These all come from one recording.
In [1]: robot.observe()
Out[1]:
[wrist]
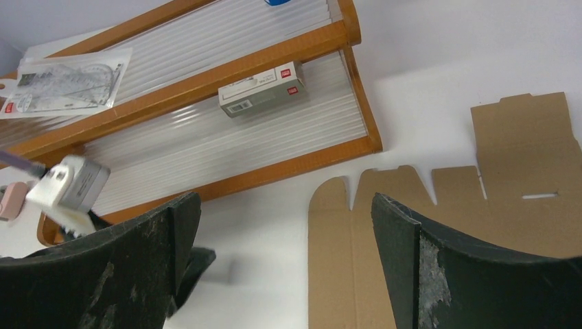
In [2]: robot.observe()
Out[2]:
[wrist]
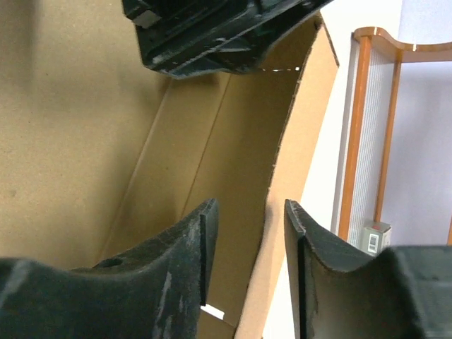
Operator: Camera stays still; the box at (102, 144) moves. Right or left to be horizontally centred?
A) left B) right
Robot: B) right
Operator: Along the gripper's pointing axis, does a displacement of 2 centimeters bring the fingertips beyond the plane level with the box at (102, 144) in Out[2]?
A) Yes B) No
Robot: B) No
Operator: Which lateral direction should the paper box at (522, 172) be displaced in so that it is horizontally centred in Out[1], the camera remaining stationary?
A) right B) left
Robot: B) left
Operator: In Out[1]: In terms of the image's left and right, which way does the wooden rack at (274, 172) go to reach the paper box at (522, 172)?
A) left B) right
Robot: B) right
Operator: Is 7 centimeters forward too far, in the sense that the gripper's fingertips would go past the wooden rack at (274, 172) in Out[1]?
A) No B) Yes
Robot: A) No
